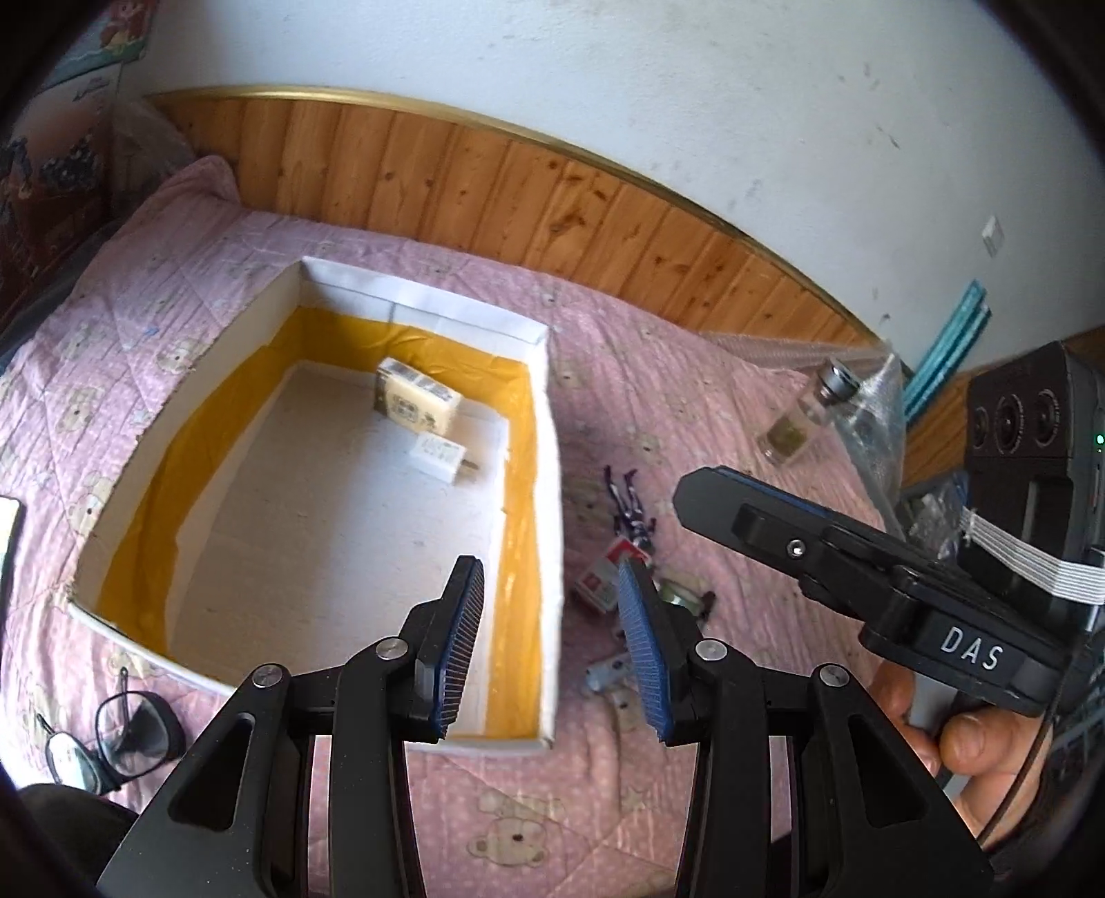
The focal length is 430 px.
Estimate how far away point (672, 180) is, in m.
0.556
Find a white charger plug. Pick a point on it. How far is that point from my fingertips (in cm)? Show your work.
Where the fingertips would meet: at (546, 569), depth ≈ 13.1 cm
White charger plug: at (442, 456), depth ≈ 33.8 cm
Forward = object depth - fingertip depth = 33.8 - 13.1 = 20.7 cm
Right of the fingertips ≈ -8.4 cm
Down from the fingertips ≈ -3.6 cm
Distance = √(forward² + right² + down²) = √(20.7² + (-8.4)² + (-3.6)²) = 22.6 cm
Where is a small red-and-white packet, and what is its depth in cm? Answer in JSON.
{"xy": [608, 577], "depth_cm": 33.3}
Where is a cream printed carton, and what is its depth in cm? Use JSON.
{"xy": [414, 404], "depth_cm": 33.9}
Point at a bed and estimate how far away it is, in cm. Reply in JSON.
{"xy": [725, 428], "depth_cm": 58.8}
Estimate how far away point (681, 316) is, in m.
0.750
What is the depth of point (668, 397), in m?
0.580
